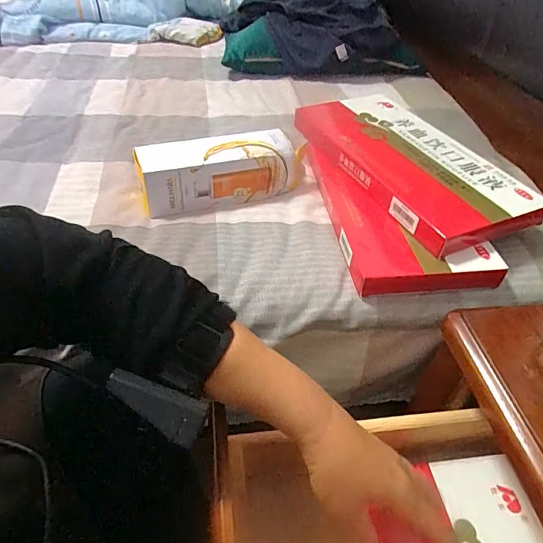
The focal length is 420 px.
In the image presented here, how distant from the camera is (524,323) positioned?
373mm

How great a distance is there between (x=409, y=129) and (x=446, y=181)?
140 mm

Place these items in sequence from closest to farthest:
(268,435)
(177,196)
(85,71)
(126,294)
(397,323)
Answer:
(126,294)
(268,435)
(397,323)
(177,196)
(85,71)

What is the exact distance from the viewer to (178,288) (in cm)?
28.7

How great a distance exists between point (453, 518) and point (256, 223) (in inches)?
14.12

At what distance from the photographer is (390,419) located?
1.287ft

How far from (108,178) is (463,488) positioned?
54.6cm

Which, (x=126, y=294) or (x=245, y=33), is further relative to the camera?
(x=245, y=33)

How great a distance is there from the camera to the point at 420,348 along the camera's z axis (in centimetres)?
46.6

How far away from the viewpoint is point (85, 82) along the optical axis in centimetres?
77.7

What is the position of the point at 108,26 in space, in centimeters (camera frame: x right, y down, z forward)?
(-37.7, -56.6, 96.2)

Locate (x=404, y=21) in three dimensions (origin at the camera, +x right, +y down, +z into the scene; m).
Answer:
(0.288, -0.542, 0.902)

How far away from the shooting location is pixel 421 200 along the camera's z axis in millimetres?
489

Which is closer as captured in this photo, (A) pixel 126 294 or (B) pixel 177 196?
(A) pixel 126 294

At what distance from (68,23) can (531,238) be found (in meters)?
1.059

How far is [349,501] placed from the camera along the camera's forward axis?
28.0 centimetres

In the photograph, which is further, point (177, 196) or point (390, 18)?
point (390, 18)

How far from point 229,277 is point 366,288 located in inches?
5.66

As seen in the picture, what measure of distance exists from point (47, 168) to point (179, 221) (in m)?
0.215

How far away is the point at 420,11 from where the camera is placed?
34.12 inches

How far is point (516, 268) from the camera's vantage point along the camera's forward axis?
47.5cm

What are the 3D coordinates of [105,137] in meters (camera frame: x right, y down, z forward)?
(-0.247, -0.198, 0.618)

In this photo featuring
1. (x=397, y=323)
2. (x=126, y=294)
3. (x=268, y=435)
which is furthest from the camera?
(x=397, y=323)
